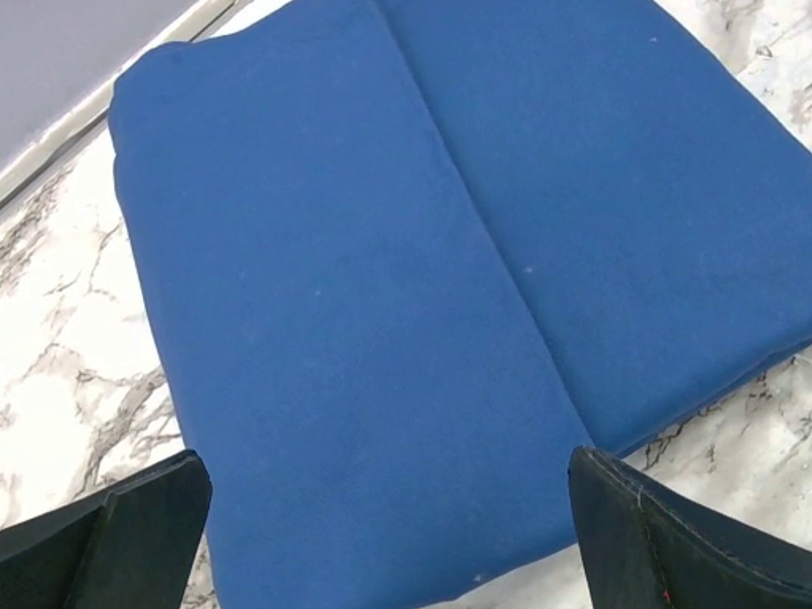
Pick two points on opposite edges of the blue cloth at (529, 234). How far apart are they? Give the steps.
Actual size ~ 27.6 cm
Edges: (168, 377), (786, 133)
Size in pixels = sqrt((786 - 168)**2 + (377 - 133)**2) = 664 px
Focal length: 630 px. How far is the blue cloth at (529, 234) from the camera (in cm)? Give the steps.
Distance = focal length * actual size / size in pixels = 630 * 27.6 / 664 = 26.2 cm
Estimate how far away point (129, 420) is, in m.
0.35
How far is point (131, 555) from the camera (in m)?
0.11
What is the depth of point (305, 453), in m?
0.24
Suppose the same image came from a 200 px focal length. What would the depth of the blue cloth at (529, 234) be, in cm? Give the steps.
Distance = focal length * actual size / size in pixels = 200 * 27.6 / 664 = 8.3 cm
